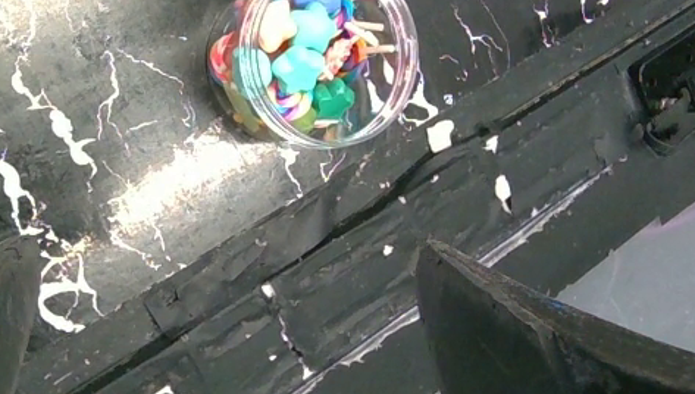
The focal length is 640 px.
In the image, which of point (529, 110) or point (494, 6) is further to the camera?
point (529, 110)

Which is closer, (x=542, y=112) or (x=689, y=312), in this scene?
(x=542, y=112)

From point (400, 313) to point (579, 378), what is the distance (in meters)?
0.30

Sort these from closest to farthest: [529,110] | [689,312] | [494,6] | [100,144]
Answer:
[100,144], [494,6], [529,110], [689,312]

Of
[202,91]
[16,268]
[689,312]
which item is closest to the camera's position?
[16,268]

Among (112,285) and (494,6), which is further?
(494,6)

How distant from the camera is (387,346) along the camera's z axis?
0.38 m

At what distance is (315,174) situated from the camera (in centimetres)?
34.7

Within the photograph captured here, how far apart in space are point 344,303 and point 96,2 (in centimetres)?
20.9

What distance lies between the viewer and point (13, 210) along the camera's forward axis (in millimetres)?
268

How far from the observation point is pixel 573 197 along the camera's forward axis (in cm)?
44.9

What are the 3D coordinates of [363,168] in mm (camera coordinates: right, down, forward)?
(8, -16, 368)

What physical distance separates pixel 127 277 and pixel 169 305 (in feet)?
0.10

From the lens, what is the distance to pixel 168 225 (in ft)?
1.01

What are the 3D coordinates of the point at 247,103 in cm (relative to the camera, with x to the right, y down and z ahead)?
(-4.5, -4.2, 27.9)

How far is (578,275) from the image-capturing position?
456 millimetres

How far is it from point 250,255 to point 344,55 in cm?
11.5

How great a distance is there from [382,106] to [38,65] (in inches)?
6.33

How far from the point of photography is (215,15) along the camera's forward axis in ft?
1.01

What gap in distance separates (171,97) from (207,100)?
19 mm

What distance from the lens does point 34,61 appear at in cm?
26.6

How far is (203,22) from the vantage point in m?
0.31

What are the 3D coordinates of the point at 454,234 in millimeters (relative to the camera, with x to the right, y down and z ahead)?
(63, 22, 405)
